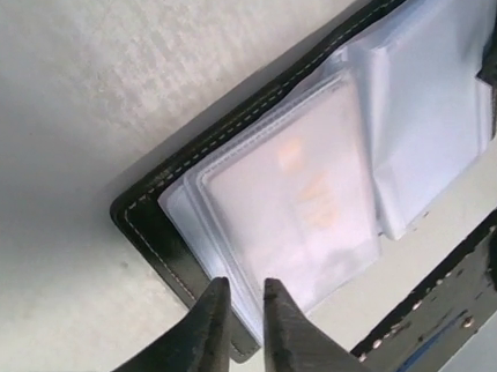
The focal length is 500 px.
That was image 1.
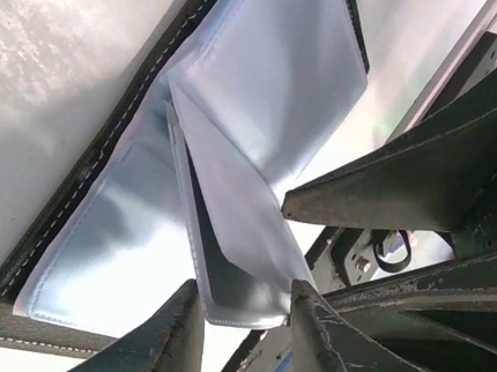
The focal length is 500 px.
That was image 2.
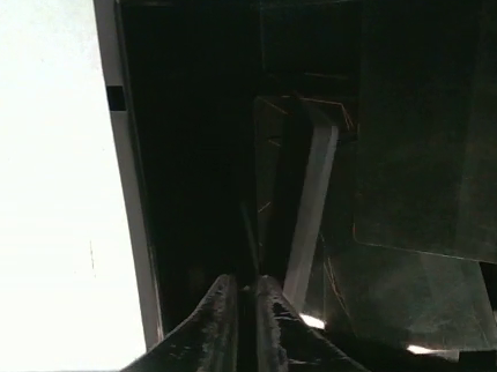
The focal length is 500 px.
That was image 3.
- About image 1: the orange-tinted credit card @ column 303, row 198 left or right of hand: Right
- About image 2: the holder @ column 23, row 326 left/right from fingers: Left 6.3 centimetres
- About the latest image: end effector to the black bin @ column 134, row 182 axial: 2.5 centimetres
